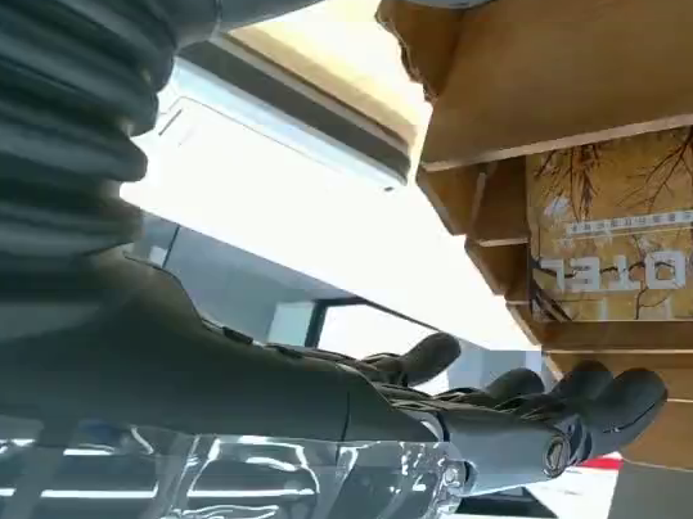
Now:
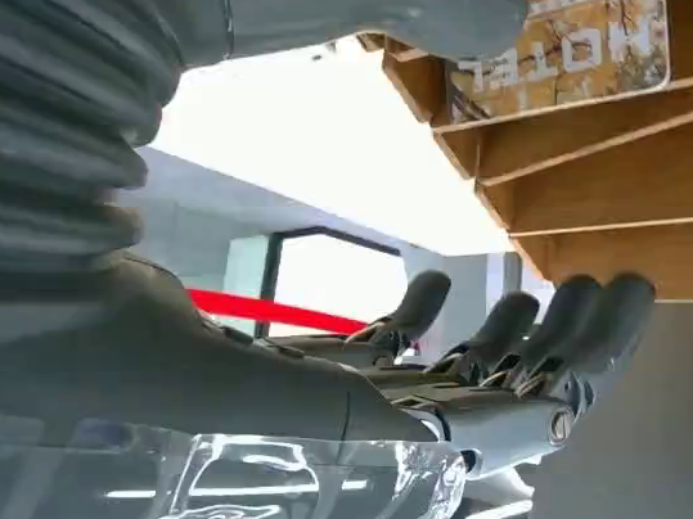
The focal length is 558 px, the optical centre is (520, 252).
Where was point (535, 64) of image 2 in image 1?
[618, 276]
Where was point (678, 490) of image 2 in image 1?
out of view
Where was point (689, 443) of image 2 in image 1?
out of view
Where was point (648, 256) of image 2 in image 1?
out of view
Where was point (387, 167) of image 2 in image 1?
[443, 272]
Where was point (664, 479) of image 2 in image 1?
out of view
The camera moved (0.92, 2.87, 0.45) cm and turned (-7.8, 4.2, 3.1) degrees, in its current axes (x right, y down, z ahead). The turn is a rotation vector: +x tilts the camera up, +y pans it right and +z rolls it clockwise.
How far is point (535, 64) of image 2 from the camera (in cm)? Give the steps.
Match in image 1: (618, 276)
Lens distortion: small
With the camera's turn undone = (618, 276) rotated by (7.8, -4.2, -3.1) degrees = (576, 196)
Parallax in y = 196 − 64 = 132 px
Pixels from centre = 196 − 252 = -56 px
Depth = (focal length × move down − pixels from centre × move ahead) ÷ parallax = (558 × 2.87 − (-56) × 0.45) ÷ 132 = (1601.46 − (-25.2)) ÷ 132 = 1626.66 ÷ 132 = 12.3 cm
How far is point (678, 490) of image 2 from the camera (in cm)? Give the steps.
Match in image 1: out of view, so can't triangulate
Depth by eye ≈ 23.4 cm
